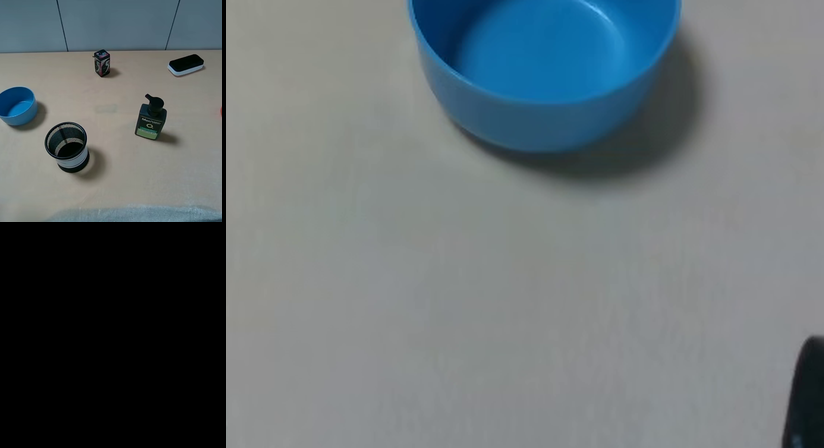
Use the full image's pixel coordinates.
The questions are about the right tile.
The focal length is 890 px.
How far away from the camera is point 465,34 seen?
0.423 metres

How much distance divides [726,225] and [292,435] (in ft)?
0.669

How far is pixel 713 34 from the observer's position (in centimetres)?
45.6

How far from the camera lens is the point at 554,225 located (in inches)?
15.51

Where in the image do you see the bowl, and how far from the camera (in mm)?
[545, 13], 431 mm

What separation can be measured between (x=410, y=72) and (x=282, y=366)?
156 mm

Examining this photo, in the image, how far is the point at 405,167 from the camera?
402 millimetres

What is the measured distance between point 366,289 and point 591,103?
0.121 meters

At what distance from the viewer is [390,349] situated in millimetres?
359

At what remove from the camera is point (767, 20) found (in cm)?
46.2

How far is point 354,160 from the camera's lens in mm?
401

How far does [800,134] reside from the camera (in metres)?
0.428

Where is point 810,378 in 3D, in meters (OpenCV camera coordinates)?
(0.036, 0.019, 0.117)

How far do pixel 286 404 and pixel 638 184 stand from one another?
0.592ft

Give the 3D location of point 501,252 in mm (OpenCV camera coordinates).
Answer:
(-10, 12, 385)
